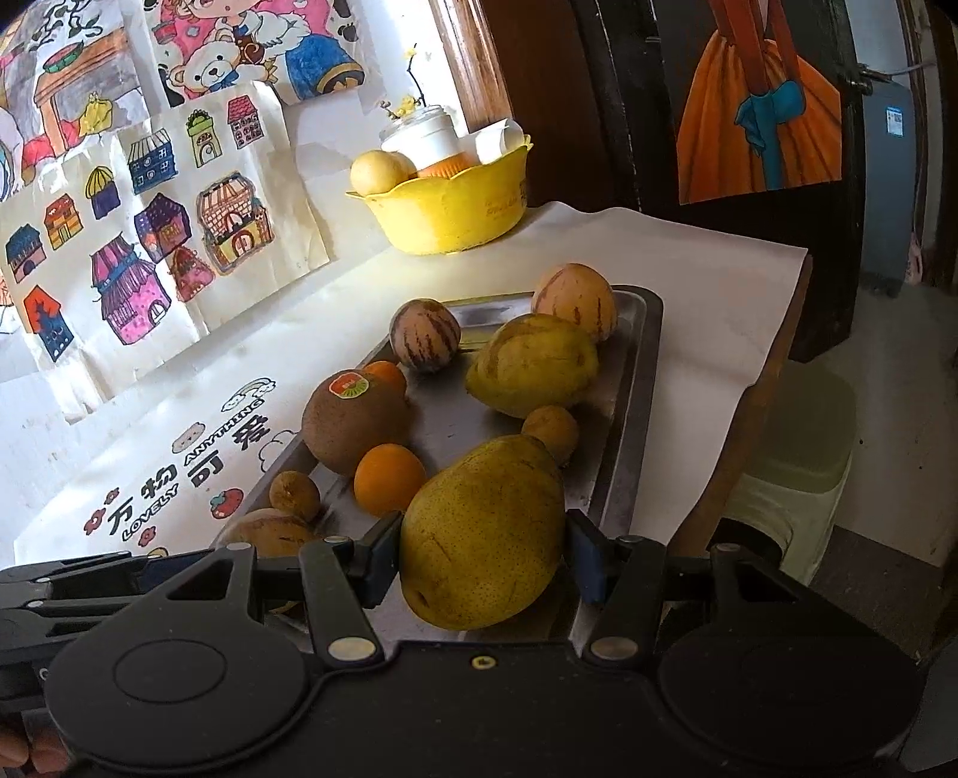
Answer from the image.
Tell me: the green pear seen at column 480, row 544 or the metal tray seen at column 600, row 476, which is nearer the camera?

The green pear is closest.

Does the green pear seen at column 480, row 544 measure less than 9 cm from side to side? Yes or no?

Yes

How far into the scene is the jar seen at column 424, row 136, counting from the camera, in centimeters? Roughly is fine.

The depth is 39 cm.

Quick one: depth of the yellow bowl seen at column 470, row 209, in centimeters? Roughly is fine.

It's about 41 cm away.

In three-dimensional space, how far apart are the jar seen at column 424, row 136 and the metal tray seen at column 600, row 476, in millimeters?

About 390 mm, straight-line.

